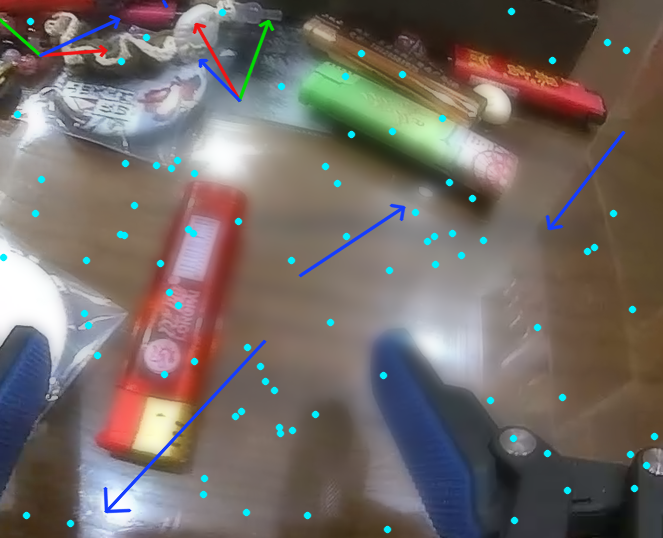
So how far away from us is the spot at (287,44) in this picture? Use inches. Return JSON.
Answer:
{"value_in": 8.4}
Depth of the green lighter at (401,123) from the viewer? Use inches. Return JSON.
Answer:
{"value_in": 7.1}
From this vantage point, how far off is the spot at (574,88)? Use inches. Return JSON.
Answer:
{"value_in": 8.5}
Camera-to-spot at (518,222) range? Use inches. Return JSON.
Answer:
{"value_in": 7.3}
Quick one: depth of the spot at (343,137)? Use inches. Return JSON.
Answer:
{"value_in": 7.4}
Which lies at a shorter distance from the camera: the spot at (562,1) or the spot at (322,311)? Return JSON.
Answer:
{"value": "spot at (322,311)"}
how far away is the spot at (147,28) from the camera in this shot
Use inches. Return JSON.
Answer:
{"value_in": 7.7}
